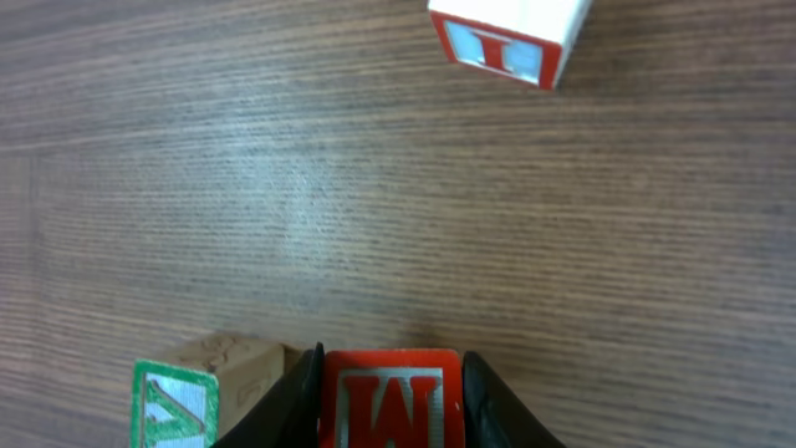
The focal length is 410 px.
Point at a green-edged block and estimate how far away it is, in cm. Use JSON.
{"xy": [175, 391], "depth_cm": 10.6}
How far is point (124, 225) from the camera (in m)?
0.150
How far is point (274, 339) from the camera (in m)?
0.131
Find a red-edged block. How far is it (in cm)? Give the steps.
Position in the image: (391, 387)
Endpoints: (322, 398), (462, 398)
Size in pixels = 462 - 322 = 140 px
True size ~ 2.9 cm
Distance = focal length * true size / size in pixels = 410 * 2.9 / 140 = 8.5 cm
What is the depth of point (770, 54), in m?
0.092
